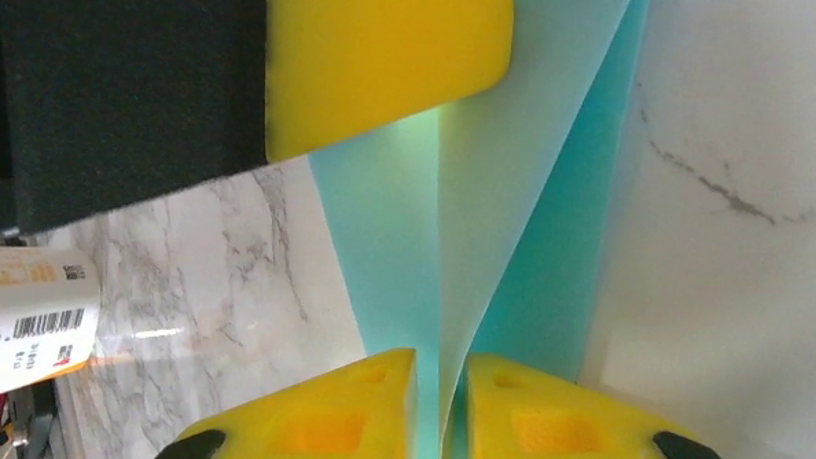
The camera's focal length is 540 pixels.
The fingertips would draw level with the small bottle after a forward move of 131 millimetres.
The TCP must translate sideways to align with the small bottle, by 183 millimetres to the left.
